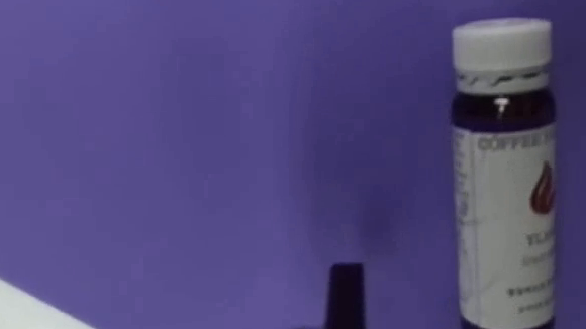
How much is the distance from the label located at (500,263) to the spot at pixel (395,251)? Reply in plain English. About 29 mm, straight-line.
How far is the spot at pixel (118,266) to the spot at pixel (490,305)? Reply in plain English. Estimated: 94 mm.
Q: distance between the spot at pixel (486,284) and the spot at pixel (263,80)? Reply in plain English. Estimated: 74 mm.
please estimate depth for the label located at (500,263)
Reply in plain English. The label located at (500,263) sits about 175 mm away.
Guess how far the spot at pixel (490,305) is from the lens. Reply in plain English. Approximately 180 mm.
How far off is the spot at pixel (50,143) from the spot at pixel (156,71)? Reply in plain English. It comes to 31 mm.
